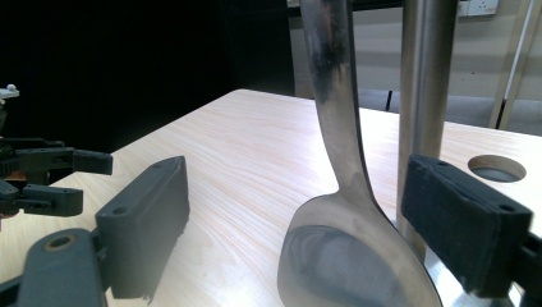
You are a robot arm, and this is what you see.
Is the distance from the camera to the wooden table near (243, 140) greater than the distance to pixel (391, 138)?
yes

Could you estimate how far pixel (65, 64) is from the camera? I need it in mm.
Around 822 millimeters.

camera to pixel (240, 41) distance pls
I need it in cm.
Close to 124.9 centimeters.

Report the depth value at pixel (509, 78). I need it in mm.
I'd say 1097 millimeters.

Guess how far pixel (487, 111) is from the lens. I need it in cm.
The camera is 145.4 centimeters from pixel (487, 111).

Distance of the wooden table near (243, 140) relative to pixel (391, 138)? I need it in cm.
They're about 23.1 centimeters apart.

